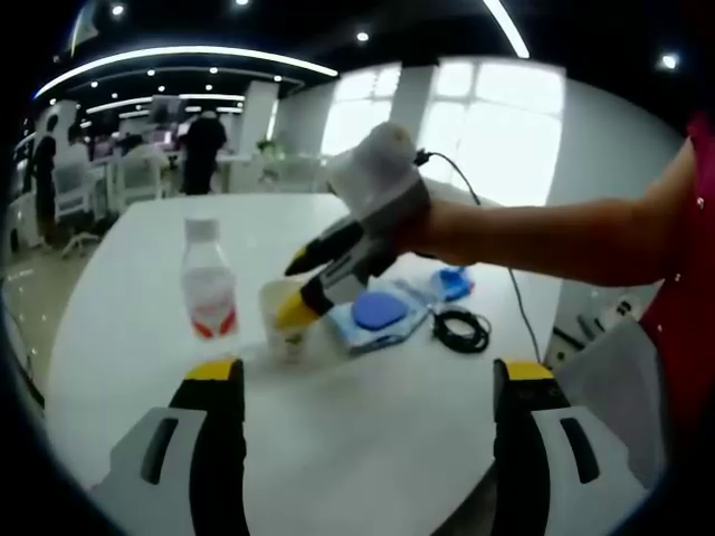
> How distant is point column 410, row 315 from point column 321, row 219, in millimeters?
540 millimeters
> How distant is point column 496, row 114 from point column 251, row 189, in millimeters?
3160 millimeters
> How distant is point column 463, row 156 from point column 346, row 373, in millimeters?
2794 millimeters
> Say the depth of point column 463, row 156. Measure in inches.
95.2 inches
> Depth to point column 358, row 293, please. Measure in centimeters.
19.1 centimeters
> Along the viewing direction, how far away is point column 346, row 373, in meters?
0.268 meters
